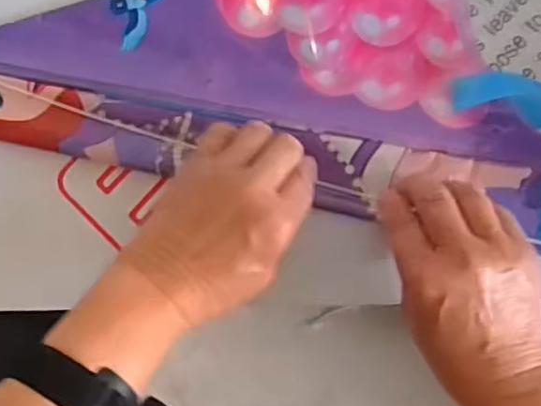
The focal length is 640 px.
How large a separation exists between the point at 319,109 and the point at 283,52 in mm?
45

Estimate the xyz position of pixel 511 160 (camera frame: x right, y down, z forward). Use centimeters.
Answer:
(15.3, -2.7, 42.7)

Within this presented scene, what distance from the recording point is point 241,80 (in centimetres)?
42.8

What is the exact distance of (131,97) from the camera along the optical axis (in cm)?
42.1

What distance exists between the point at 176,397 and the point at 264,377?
0.387 ft

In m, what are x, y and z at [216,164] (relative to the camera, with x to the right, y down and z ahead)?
(-0.031, -0.022, 0.364)

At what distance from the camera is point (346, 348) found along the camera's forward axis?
0.854 meters

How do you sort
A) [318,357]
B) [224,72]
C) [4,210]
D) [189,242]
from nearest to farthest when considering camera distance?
[189,242], [224,72], [4,210], [318,357]

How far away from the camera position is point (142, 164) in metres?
0.417

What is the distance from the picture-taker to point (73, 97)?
1.366 ft

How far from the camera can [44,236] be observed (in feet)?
2.025

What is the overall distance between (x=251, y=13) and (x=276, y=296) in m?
0.498

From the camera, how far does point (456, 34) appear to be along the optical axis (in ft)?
1.429

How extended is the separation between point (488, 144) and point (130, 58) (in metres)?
0.242

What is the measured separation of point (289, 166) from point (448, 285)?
0.106 m

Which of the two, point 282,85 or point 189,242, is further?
point 282,85

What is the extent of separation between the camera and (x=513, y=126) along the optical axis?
42.6 cm

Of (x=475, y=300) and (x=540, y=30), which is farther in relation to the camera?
(x=540, y=30)

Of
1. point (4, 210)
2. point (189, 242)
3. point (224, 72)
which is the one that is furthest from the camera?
point (4, 210)

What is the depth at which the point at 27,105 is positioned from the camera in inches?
16.39

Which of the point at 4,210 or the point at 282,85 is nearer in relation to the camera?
the point at 282,85

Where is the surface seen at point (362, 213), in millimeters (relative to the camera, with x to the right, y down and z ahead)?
(59, 6, 426)

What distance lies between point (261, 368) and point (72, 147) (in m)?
0.522
